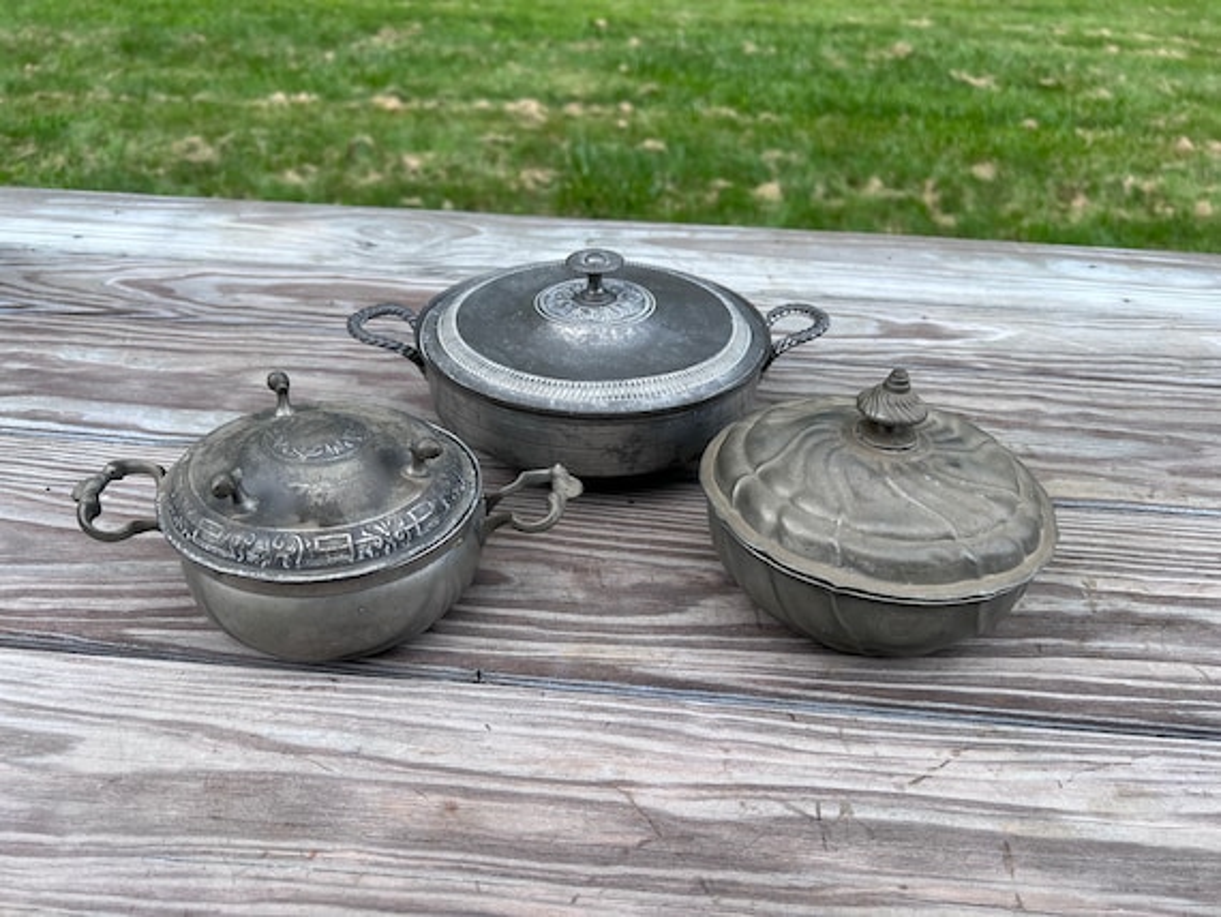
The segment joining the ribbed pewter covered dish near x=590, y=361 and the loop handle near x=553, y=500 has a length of 125 mm.
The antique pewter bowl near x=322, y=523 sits 890 mm from the camera.
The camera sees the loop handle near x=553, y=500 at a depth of 942 mm.
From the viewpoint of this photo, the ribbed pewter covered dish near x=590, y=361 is 1038 mm away.
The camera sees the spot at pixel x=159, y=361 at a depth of 1243 mm.
